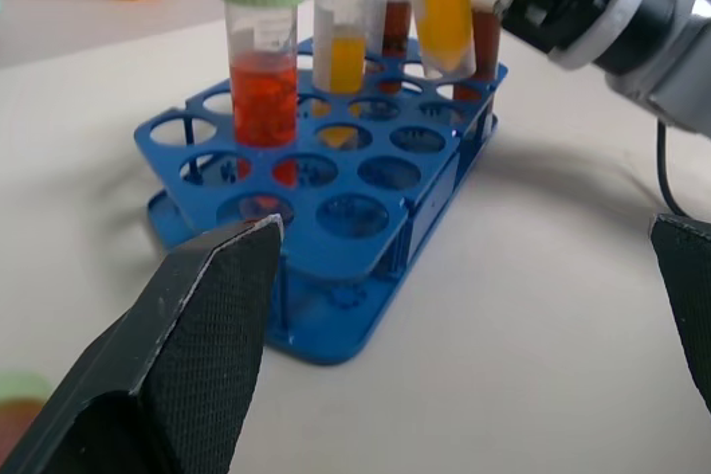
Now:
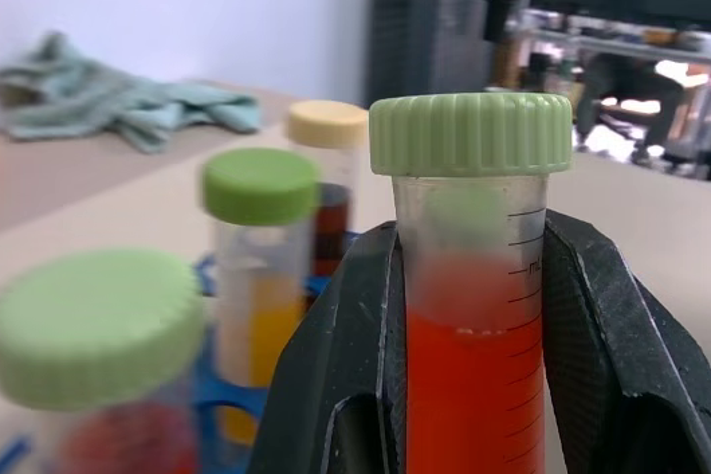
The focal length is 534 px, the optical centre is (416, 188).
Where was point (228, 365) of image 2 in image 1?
[318, 80]
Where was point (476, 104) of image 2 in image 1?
moved
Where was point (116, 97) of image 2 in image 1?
out of view
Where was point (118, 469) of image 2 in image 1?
[259, 60]
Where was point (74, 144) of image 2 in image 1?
out of view
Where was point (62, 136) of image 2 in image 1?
out of view
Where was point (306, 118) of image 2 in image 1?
out of view
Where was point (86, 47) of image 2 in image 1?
out of view
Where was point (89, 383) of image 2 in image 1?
[251, 0]
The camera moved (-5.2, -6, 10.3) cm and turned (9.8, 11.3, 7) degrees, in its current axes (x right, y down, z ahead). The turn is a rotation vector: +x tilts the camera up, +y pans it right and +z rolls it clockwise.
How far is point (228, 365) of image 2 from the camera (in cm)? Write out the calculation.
Same point in image 1: (318, 80)
Lens distortion: small
Without the rotation = (318, 80) rotated by (-9.8, -11.3, -7) degrees = (199, 189)
Parallax in y = 189 − 365 = -176 px
Pixels from centre = 189 − 188 = 1 px
Depth = (focal length × move down − pixels from centre × move ahead) ÷ parallax = (534 × (-6) − 1 × 10.3) ÷ (-176) = (-3204 − 10.3) ÷ (-176) = -3214.3 ÷ (-176) = 18.3 cm
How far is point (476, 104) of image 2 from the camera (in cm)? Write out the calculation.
Same point in image 1: it moved, so can't triangulate
Estimated depth ≈ 7.7 cm
